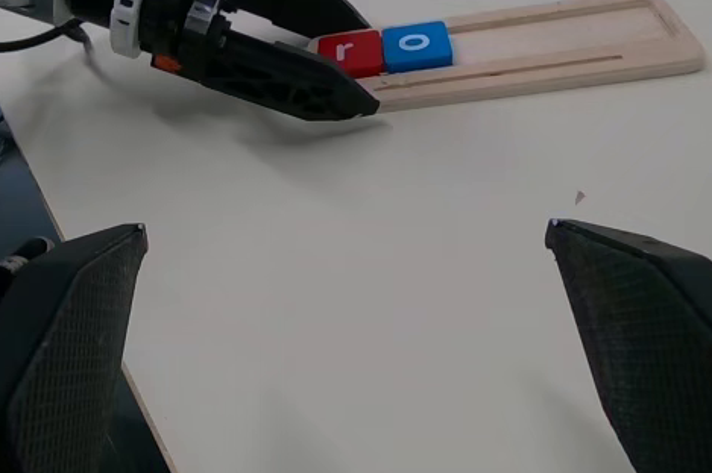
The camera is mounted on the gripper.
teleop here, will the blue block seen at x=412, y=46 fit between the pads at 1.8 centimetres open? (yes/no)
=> no
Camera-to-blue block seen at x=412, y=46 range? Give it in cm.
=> Looks like 29.6 centimetres.
